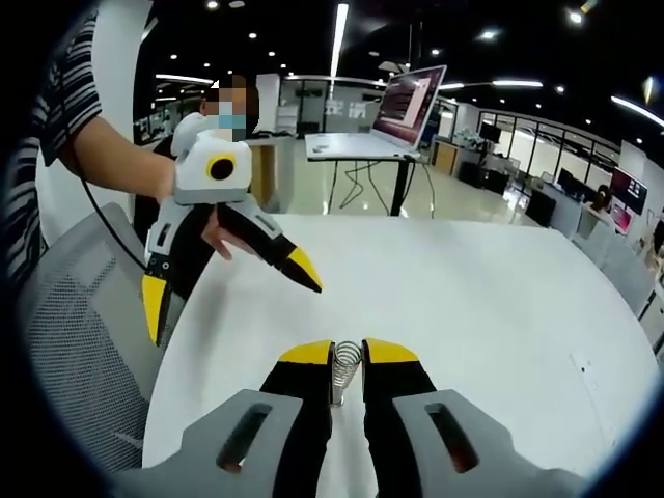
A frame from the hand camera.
Q1. What's the range from the camera to point (x=212, y=359) (cm)? Use a full sentence.
A1. The depth of point (x=212, y=359) is 18.8 cm.

Q2. I'd like to know which is nearer the camera: point (x=429, y=273) or point (x=385, y=148). Use a full sentence.
A2. In this photo, of point (x=429, y=273) and point (x=385, y=148), the one closer to the camera is point (x=429, y=273).

Q3. If I'm looking through this camera, how far away is point (x=313, y=257) (cm)? Use a full sentence.
A3. In camera coordinates, point (x=313, y=257) has a depth of 36.4 cm.

Q4. I need to know: is point (x=327, y=258) over 80 cm from the camera?
A4. no

Q5. Quick one: depth of point (x=320, y=175) (cm)? Use a full sentence.
A5. Point (x=320, y=175) lies at roughly 340.4 cm from the camera.

Q6. depth from camera for point (x=331, y=105)
[cm] Use a full sentence.
A6. From where the picture was taken, point (x=331, y=105) is about 465.5 cm away.

Q7. Distance between point (x=429, y=273) and point (x=327, y=258) please
[cm] Use a full sentence.
A7. distance from point (x=429, y=273) to point (x=327, y=258) is roughly 17.3 cm

